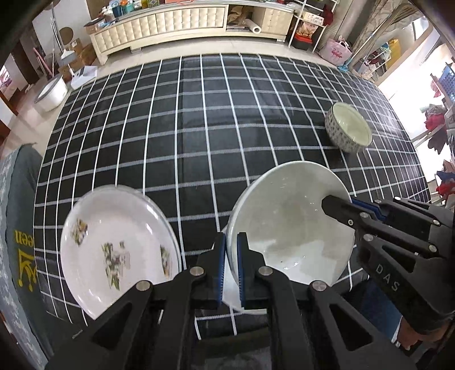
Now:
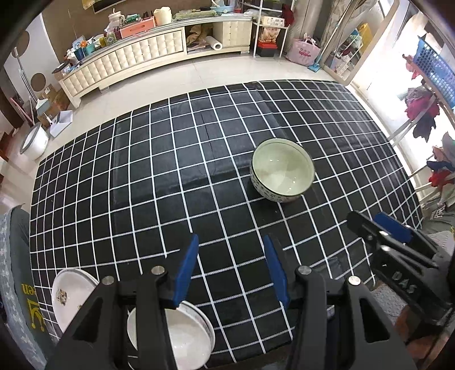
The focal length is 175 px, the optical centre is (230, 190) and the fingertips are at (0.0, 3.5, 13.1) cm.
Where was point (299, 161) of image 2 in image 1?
[358, 125]
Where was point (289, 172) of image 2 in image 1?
[349, 131]
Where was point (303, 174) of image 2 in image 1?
[361, 135]
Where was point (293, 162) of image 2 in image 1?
[352, 124]
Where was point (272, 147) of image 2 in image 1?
[340, 109]
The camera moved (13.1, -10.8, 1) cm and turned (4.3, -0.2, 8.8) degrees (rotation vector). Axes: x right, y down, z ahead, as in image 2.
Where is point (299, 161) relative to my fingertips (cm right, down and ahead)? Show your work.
In image 1: (358, 125)
Lens distortion: too large to triangulate
Depth ≈ 28.1 cm
Right of the camera ≈ 11.9 cm
Down from the camera ≈ -5.1 cm
From the fingertips = (right, down, depth) - fingertips = (11.9, -5.1, 28.1) - (0.0, 3.5, 13.1) = (11.9, -8.6, 15.0) cm
Between the fingers? no
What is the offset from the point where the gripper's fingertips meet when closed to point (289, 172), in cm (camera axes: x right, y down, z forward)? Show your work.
In image 1: (349, 131)
Lens distortion: too large to triangulate
Depth ≈ 30.2 cm
Right of the camera ≈ 10.8 cm
Down from the camera ≈ -3.4 cm
From the fingertips = (right, down, depth) - fingertips = (10.8, -3.4, 30.2) - (0.0, 3.5, 13.1) = (10.8, -6.9, 17.1) cm
Between the fingers? no
